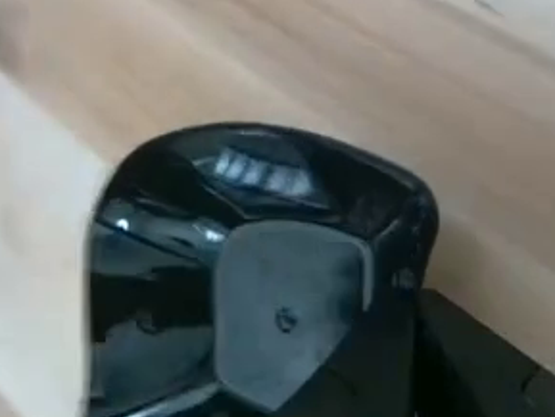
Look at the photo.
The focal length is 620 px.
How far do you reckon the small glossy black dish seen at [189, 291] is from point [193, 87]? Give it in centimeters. 7.1 cm.
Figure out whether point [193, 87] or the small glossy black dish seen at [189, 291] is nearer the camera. The small glossy black dish seen at [189, 291].
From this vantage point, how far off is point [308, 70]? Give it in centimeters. 15.2 cm.
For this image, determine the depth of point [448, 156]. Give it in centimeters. 13.4 cm.
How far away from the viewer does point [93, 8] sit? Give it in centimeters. 19.4 cm.
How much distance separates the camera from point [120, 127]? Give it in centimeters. 19.0 cm.
